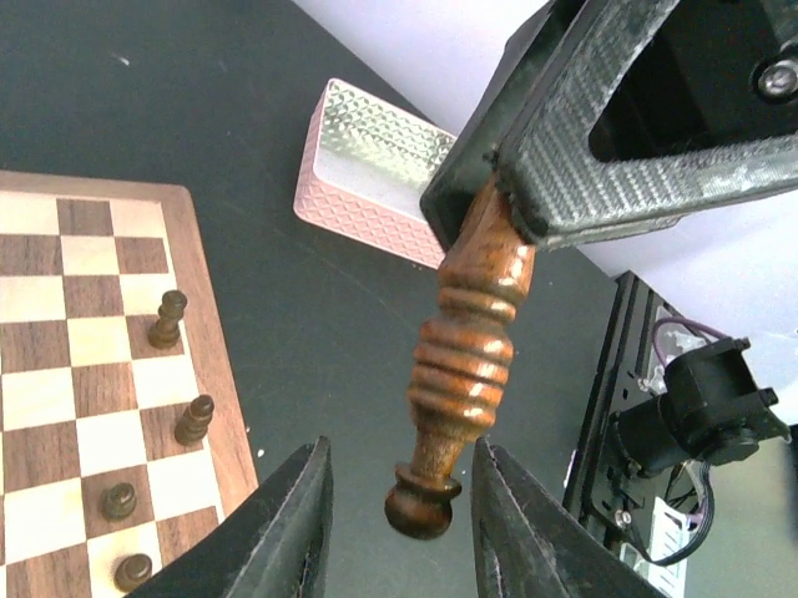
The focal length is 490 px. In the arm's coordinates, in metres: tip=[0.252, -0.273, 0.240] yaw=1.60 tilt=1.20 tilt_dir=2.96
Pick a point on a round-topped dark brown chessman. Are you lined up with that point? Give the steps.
Round-topped dark brown chessman: at (464, 349)
Where the gripper would land if it went straight down: (404, 470)
Gap right in the picture ~ -0.006 m, ignoring height (the point only appears right of the landing spot because of the viewpoint)
Gap up in the picture ~ 0.007 m
Picture right, in the arm's axes = (cos(yaw), sin(yaw)) = (cos(1.60), sin(1.60)) = (-0.029, 1.000)
Picture up, in the arm's axes = (-sin(yaw), cos(yaw)) = (-1.000, -0.029)
Move = gap right * picture right + gap up * picture up = -0.006 * (-0.029, 1.000) + 0.007 * (-1.000, -0.029) = (-0.007, -0.006) m
New position = tip + move = (0.252, -0.273) + (-0.007, -0.006) = (0.245, -0.279) m
Length of the move = sqrt((-0.007)**2 + (-0.006)**2) = 0.009 m
Lined up (within 0.02 m)? 0.009 < 0.02, so yes
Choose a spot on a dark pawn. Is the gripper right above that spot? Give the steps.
Dark pawn: at (165, 333)
Where the gripper would land if it went straight down: (404, 470)
Gap right in the picture ~ -0.062 m
Gap up in the picture ~ 0.133 m
Picture right, in the arm's axes = (cos(yaw), sin(yaw)) = (cos(1.60), sin(1.60)) = (-0.029, 1.000)
Picture up, in the arm's axes = (-sin(yaw), cos(yaw)) = (-1.000, -0.029)
Move = gap right * picture right + gap up * picture up = -0.062 * (-0.029, 1.000) + 0.133 * (-1.000, -0.029) = (-0.131, -0.066) m
New position = tip + move = (0.252, -0.273) + (-0.131, -0.066) = (0.121, -0.339) m
Length of the move = sqrt((-0.131)**2 + (-0.066)**2) = 0.147 m
Lined up (within 0.02 m)? 0.147 >= 0.02, so no
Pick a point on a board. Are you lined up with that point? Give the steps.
Board: at (92, 249)
Where the gripper would land if it went straight down: (404, 470)
Gap right in the picture ~ -0.121 m
Gap up in the picture ~ 0.187 m
Picture right, in the arm's axes = (cos(yaw), sin(yaw)) = (cos(1.60), sin(1.60)) = (-0.029, 1.000)
Picture up, in the arm's axes = (-sin(yaw), cos(yaw)) = (-1.000, -0.029)
Move = gap right * picture right + gap up * picture up = -0.121 * (-0.029, 1.000) + 0.187 * (-1.000, -0.029) = (-0.183, -0.126) m
New position = tip + move = (0.252, -0.273) + (-0.183, -0.126) = (0.069, -0.399) m
Length of the move = sqrt((-0.183)**2 + (-0.126)**2) = 0.222 m
Lined up (within 0.02 m)? 0.222 >= 0.02, so no
